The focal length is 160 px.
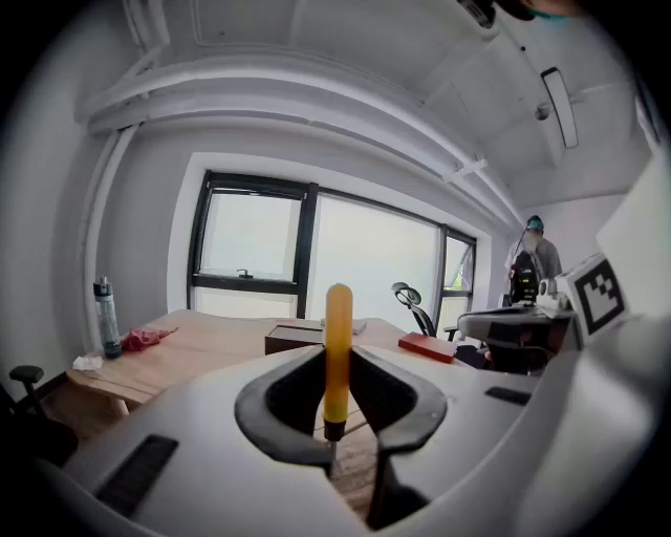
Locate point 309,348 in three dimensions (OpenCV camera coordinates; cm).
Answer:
(-1.6, 5.2, 9.5)

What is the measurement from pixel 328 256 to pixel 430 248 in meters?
1.341

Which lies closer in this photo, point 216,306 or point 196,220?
point 196,220

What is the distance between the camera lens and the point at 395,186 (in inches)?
47.72

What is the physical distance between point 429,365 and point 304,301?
1247 millimetres

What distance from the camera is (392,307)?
5.429ft

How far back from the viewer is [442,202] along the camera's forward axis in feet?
4.637

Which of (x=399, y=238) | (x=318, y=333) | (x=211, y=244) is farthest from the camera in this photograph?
(x=399, y=238)

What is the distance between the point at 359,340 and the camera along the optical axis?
733 millimetres

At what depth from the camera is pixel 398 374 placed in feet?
0.198

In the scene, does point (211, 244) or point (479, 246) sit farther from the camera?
point (479, 246)

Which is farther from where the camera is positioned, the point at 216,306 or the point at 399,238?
the point at 399,238

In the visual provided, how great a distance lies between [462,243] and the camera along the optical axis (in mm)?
2111

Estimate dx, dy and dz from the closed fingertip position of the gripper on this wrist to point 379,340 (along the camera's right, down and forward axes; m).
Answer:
(0.216, 0.311, 0.636)

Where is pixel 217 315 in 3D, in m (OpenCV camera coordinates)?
(-0.980, 0.391, 1.121)

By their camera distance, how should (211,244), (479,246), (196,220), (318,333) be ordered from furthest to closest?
(479,246) → (211,244) → (196,220) → (318,333)

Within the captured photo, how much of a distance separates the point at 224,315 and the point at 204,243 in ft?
2.008

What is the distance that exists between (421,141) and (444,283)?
1657 millimetres

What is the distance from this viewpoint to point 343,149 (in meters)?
1.056

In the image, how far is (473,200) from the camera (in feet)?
4.747

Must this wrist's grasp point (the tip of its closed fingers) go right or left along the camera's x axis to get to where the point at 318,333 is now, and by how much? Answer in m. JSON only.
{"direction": "left", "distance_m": 0.072}

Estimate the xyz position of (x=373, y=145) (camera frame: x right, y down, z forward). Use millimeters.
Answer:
(295, -934, 1002)

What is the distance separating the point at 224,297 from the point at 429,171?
6.828 feet

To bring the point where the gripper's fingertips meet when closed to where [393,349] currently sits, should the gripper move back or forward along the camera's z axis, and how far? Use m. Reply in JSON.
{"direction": "forward", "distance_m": 0.536}

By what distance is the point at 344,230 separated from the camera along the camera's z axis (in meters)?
1.456

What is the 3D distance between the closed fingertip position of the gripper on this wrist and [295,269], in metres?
1.189

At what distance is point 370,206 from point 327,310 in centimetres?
158.8
